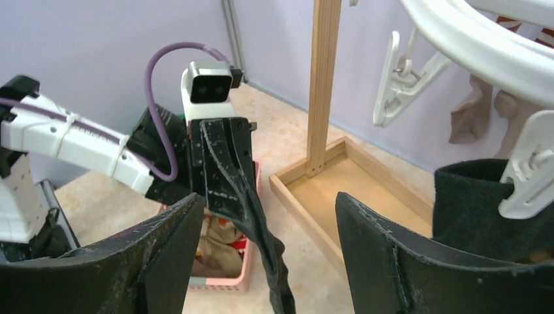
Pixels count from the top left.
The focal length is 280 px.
Does a leftward nudge carry the dangling white clip at (530, 168) away from the centre or toward the centre of the image?
Answer:
toward the centre
Ignoring the half of the frame that the dangling white clip at (530, 168) is missing from, which half remains to look at, left or right?
Answer:
right
